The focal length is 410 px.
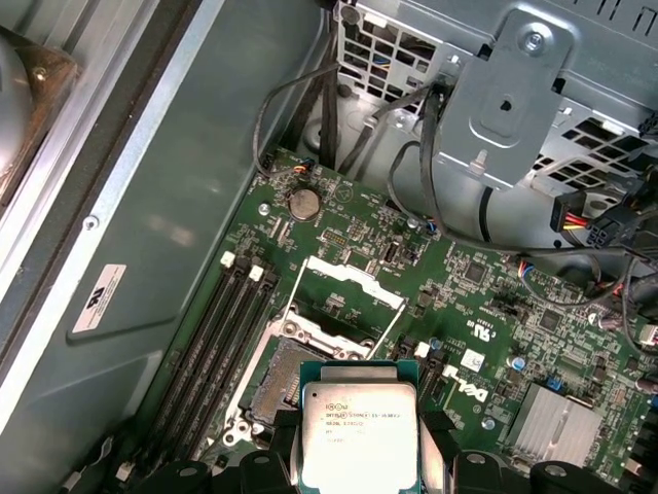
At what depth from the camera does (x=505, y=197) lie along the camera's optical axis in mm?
285

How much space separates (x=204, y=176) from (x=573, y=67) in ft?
0.62

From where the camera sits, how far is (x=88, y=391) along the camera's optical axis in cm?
20.0

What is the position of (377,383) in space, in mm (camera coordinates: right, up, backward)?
(18, -47, -147)

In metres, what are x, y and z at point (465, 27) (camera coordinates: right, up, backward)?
(0.067, 0.111, -0.199)

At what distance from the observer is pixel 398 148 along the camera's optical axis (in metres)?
0.29

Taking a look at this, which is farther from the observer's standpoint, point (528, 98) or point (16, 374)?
point (528, 98)

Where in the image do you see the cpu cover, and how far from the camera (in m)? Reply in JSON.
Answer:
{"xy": [349, 276], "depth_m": 0.273}

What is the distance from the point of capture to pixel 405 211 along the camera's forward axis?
0.27m

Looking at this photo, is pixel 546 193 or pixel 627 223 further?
pixel 546 193

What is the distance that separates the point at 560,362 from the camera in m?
0.27

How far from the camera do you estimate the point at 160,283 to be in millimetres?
218

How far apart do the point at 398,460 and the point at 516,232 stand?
20.0 cm

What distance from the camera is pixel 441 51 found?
20.8 cm

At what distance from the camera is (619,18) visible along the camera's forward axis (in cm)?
19.7

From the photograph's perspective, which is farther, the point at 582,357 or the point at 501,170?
the point at 582,357

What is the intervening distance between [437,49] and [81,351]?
22.1cm

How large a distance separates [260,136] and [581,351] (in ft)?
0.83
